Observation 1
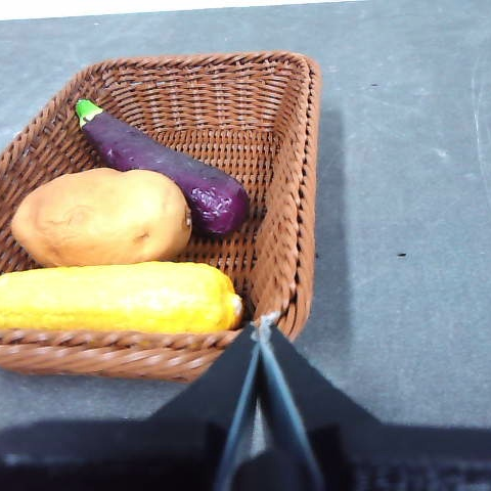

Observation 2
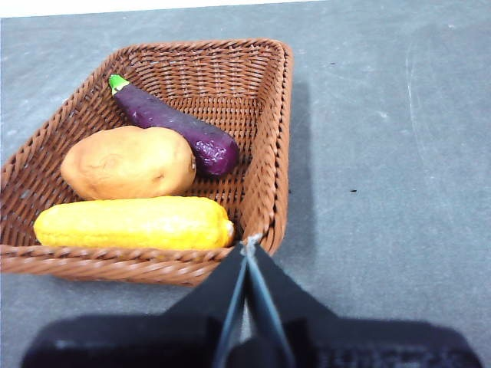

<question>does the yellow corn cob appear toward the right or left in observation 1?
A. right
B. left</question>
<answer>B</answer>
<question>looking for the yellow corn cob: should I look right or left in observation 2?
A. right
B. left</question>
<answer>B</answer>
